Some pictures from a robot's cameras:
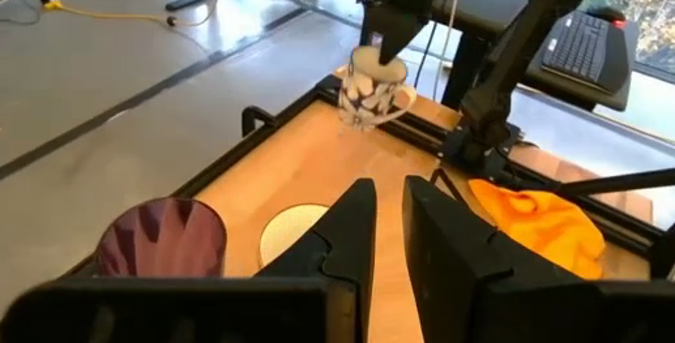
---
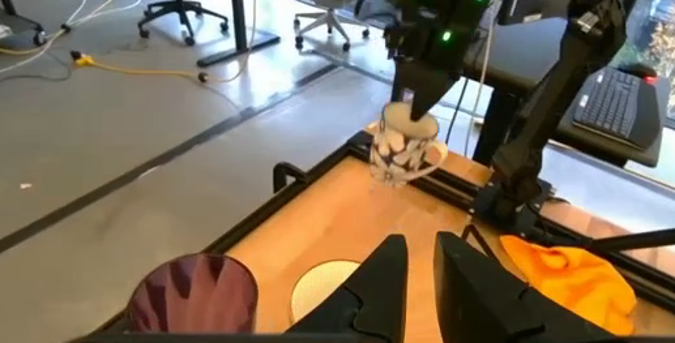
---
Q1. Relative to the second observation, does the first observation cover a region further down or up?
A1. down

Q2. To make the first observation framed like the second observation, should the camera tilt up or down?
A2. up

